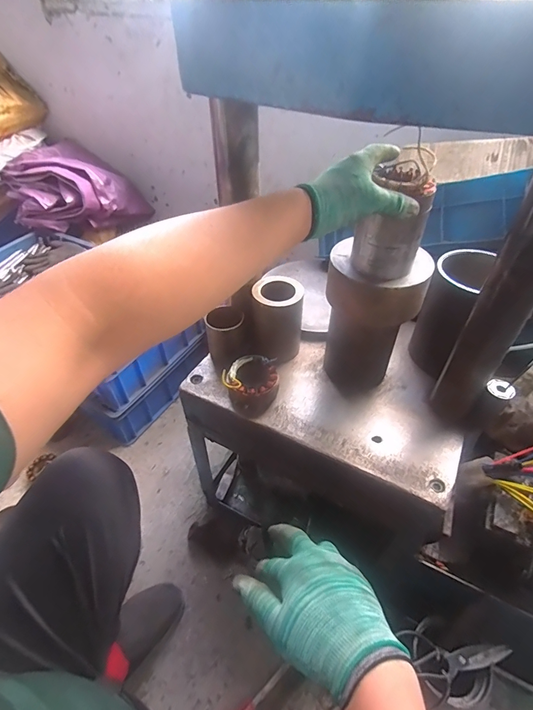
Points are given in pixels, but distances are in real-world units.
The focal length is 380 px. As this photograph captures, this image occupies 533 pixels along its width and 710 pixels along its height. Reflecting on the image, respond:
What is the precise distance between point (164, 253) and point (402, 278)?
355 mm

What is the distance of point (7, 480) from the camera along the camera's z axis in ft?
0.785

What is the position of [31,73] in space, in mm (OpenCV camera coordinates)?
(-823, -987, 1326)

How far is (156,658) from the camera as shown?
0.750 m

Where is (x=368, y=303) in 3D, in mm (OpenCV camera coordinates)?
(141, -72, 526)

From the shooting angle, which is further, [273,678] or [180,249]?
[273,678]

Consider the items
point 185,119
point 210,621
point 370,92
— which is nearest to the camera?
point 370,92

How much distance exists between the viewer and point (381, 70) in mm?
330

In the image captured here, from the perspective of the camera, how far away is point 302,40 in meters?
0.353

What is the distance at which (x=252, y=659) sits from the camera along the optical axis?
2.454ft

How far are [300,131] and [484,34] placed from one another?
2.659 feet

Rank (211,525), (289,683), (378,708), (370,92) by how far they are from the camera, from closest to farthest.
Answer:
(378,708), (370,92), (289,683), (211,525)

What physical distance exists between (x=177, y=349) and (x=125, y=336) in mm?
859

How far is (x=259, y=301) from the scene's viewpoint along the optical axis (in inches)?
25.06

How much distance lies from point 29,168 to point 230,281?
48.31 inches

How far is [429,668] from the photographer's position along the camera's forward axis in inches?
24.16

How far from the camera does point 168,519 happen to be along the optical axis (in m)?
0.946

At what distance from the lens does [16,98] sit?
1.277 m

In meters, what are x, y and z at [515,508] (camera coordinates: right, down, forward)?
(0.400, 0.248, 0.609)

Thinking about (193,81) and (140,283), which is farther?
(193,81)

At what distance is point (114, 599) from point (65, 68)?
155.2 centimetres

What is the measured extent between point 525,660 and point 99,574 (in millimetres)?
767
